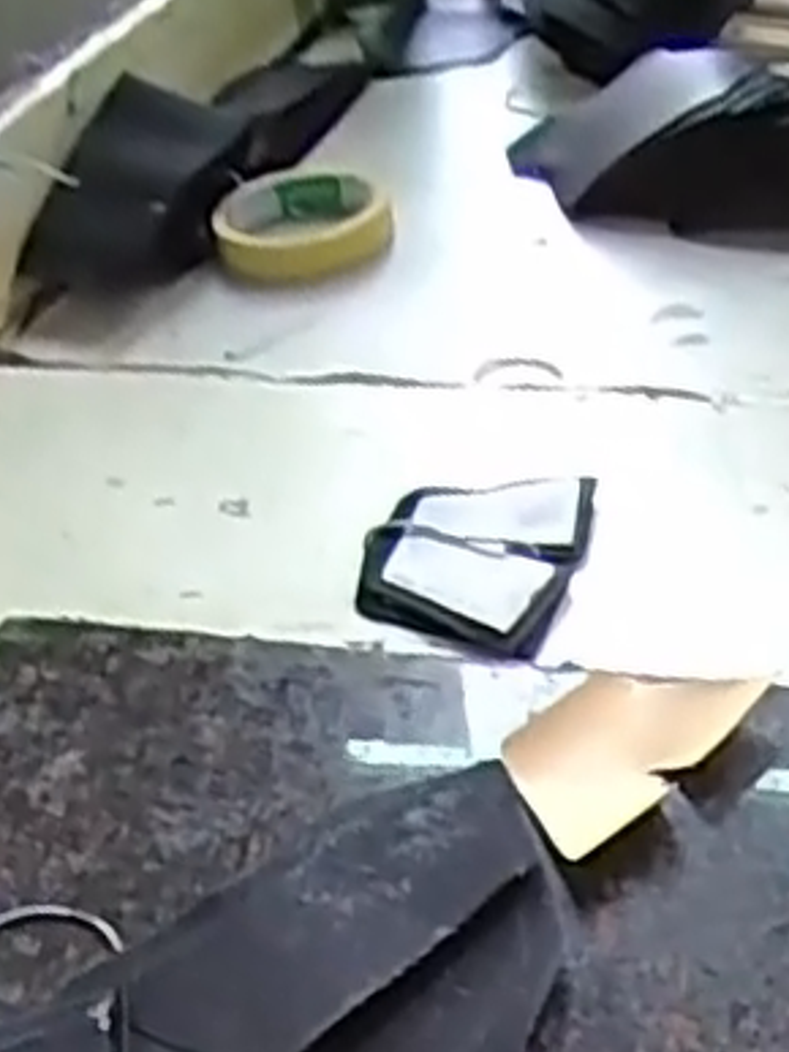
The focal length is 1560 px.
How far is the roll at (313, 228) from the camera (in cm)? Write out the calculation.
Opposite edges: (215, 241), (393, 213)
True span ≈ 9.5 cm
Span in pixels = sqrt((393 - 215)^2 + (241 - 213)^2) = 180 px
Distance = focal length * true span / span in pixels = 1560 * 9.5 / 180 = 82.3 cm
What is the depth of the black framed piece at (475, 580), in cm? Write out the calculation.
Opposite edges: (360, 561), (586, 559)
True span ≈ 8.3 cm
Span in pixels = sqrt((586 - 360)^2 + (561 - 559)^2) = 226 px
Distance = focal length * true span / span in pixels = 1560 * 8.3 / 226 = 57.3 cm
